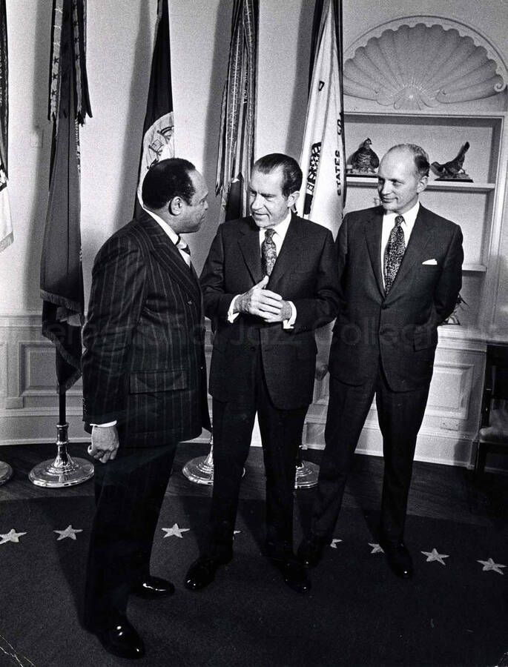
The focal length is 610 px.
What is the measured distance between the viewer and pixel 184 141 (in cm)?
342

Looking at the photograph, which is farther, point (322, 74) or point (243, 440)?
point (322, 74)

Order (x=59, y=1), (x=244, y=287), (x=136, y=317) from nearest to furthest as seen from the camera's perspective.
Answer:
(x=136, y=317) → (x=244, y=287) → (x=59, y=1)

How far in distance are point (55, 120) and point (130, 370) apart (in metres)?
1.76

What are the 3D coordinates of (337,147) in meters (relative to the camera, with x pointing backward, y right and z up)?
(-3.03, 0.42, 0.93)

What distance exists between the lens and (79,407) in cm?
356

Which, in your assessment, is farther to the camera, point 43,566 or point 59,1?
point 59,1

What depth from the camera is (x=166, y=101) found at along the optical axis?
3.08 metres

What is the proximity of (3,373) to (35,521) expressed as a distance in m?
1.07

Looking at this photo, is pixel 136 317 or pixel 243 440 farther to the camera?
pixel 243 440

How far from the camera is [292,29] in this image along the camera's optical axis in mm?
3312

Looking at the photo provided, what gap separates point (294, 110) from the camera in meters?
3.38

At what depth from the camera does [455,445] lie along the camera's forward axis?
3.49 meters

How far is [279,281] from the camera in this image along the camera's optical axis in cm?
211

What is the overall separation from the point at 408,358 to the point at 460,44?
2032 millimetres

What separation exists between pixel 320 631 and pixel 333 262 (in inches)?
48.5

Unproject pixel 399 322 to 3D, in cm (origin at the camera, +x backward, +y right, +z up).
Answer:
(-222, 53, 4)

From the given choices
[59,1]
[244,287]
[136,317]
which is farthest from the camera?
[59,1]

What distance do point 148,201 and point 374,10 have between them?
7.35 ft

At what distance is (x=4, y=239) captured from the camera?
291 cm

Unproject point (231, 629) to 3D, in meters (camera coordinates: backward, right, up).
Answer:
(-1.94, -0.07, -0.95)

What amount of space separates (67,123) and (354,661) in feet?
8.19

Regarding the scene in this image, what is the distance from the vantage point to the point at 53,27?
9.34 feet
